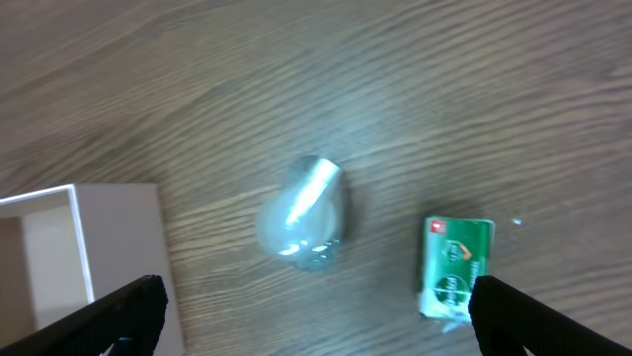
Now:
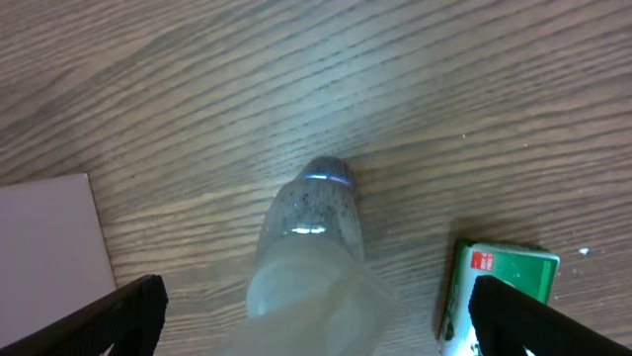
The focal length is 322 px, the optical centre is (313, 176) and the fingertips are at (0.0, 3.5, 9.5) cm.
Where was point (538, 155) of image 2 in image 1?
[474, 153]
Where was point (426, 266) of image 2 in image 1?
[401, 240]
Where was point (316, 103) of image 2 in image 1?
[316, 126]
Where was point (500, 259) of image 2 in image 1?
[451, 225]
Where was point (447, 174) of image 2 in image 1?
[411, 170]
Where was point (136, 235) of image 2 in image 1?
[188, 228]
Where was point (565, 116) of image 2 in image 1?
[488, 125]
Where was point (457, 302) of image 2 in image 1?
[424, 261]
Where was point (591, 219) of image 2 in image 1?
[518, 197]
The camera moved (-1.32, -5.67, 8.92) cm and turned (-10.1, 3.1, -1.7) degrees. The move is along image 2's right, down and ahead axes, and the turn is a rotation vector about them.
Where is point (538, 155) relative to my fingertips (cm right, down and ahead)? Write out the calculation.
In image 1: (474, 153)
Lens distortion: small
Corrected for the turn = (474, 153) rotated by (10.1, -3.1, 1.7) degrees = (458, 101)
Parallax in x = 458 − 538 = -80 px
Pixels from centre = 458 − 313 = 145 px
Depth = (focal length × move right − pixels from centre × move ahead) ÷ parallax = (322 × (-1.32) − 145 × 8.92) ÷ (-80) = (-425.04 − 1293.4) ÷ (-80) = -1718.44 ÷ (-80) = 21.5 cm
Right of the camera ≈ 15.3 cm
Down from the camera ≈ -1.4 cm
From the fingertips = (right, down, depth) − fingertips = (15.3, -1.4, 21.5) − (0.0, 3.5, 9.5) = (15.3, -4.9, 12.0) cm
Would closing now pinch that exact spot? no
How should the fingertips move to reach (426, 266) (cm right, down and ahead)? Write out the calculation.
In image 1: (401, 240)
Lens distortion: small
Corrected for the turn = (401, 240) rotated by (10.1, -3.1, 1.7) degrees = (380, 184)
Parallax in y = 184 − 266 = -82 px
Pixels from centre = 184 − 176 = 8 px
Depth = (focal length × move down − pixels from centre × move ahead) ÷ parallax = (322 × (-5.67) − 8 × 8.92) ÷ (-82) = (-1825.74 − 71.36) ÷ (-82) = -1897.1 ÷ (-82) = 23.1 cm
Right of the camera = (x − centre x) × depth ÷ focal length = (426 − 313) × 23.1 ÷ 322 = 8.1 cm
Down from the camera = (y − centre y) × depth ÷ focal length = (266 − 176) × 23.1 ÷ 322 = 6.5 cm
From the fingertips = (right, down, depth) − fingertips = (8.1, 6.5, 23.1) − (0.0, 3.5, 9.5) = (8.1, 3.0, 13.6) cm
Would closing now pinch that exact spot? no
